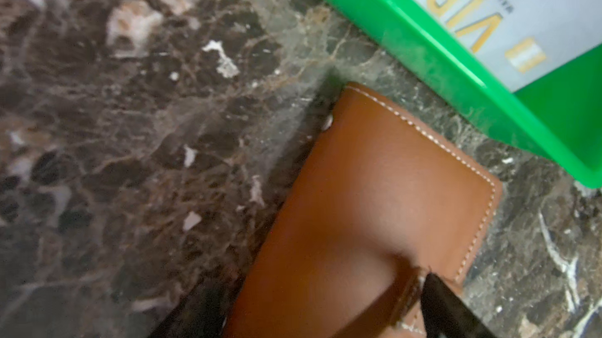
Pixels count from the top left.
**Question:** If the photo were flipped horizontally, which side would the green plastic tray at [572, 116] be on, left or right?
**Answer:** left

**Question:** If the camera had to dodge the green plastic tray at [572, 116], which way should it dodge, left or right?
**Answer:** left

